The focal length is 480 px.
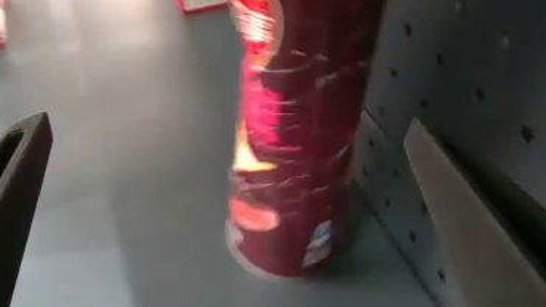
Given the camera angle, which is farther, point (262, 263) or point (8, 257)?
point (262, 263)

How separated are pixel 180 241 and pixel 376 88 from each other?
0.152 metres

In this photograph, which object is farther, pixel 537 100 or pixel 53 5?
pixel 53 5

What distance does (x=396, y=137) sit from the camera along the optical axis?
0.930 ft

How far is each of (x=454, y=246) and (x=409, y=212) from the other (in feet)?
0.598

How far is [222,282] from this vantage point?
28.2 cm

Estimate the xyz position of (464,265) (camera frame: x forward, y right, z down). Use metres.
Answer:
(0.105, 0.038, 0.023)

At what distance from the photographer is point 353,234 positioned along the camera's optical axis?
313 millimetres

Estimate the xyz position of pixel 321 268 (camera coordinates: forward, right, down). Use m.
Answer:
(0.292, 0.027, 0.068)

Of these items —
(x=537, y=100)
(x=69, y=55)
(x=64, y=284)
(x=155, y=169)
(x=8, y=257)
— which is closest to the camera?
(x=8, y=257)

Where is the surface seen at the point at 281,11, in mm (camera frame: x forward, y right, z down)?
(158, 2, -47)

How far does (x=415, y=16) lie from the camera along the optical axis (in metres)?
0.248

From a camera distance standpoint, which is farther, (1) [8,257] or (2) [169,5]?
(2) [169,5]

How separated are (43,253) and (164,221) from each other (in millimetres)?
79

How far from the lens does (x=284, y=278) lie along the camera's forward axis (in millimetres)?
287

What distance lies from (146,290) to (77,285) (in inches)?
1.65

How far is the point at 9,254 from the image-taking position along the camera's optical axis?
8.7 centimetres

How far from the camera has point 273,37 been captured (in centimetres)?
16.7

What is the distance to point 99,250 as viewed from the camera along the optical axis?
0.945 ft

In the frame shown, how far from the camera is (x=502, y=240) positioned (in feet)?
0.300

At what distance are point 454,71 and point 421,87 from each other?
0.082 feet

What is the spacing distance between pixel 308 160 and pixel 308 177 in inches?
0.43

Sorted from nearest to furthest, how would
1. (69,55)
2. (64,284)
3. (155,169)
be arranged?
(64,284) < (155,169) < (69,55)
